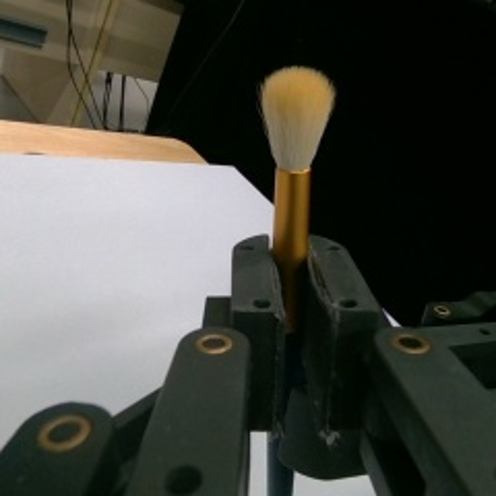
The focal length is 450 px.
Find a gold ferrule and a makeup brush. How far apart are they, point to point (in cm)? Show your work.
Gold ferrule: at (292, 180), depth ≈ 9.5 cm
Makeup brush: at (296, 87), depth ≈ 8.6 cm
Offset across the image ≈ 1.6 cm
Depth offset = 9.5 − 8.6 = 0.9 cm
Total distance = √(offset across the image² + depth offset²) = √(1.6² + 0.9²) = 1.8 cm
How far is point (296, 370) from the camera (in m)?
0.096
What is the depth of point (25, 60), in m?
1.734
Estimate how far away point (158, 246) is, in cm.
38.4
